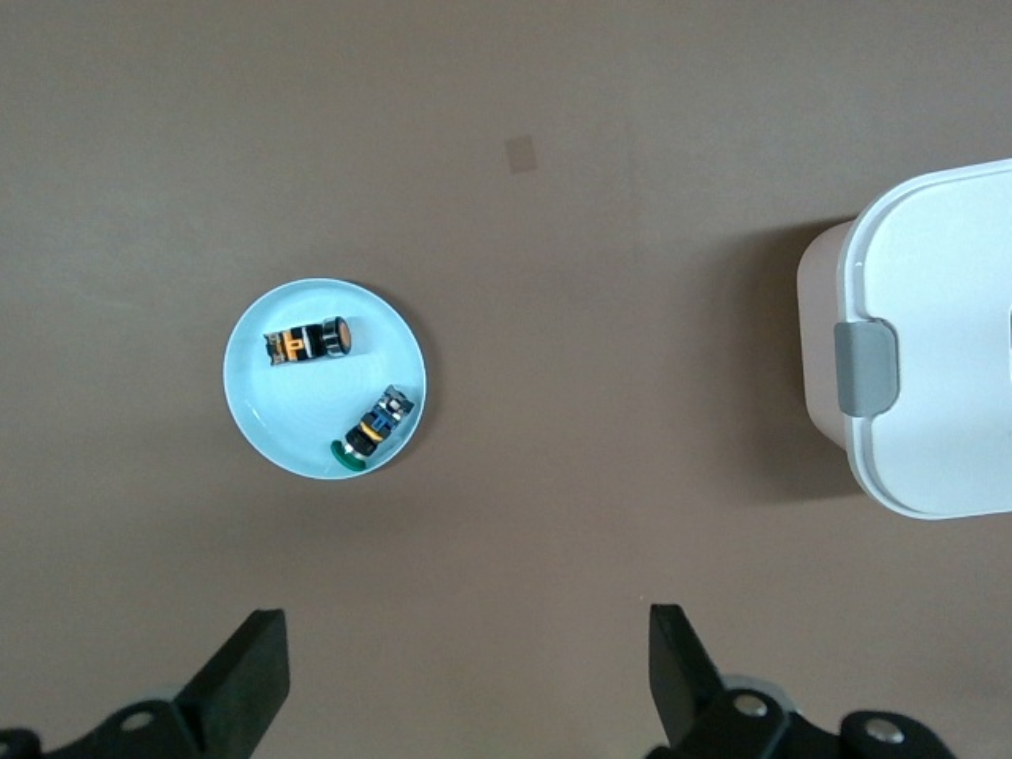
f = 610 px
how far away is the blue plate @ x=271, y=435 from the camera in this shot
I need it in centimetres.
It's about 58.4 centimetres away.
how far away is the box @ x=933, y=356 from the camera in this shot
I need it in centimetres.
It's about 40.3 centimetres away.
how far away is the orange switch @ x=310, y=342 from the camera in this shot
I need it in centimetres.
It's about 52.6 centimetres away.
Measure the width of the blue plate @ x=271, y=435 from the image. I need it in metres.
About 0.191 metres across.
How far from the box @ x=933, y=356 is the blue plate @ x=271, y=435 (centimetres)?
About 54.5 centimetres.
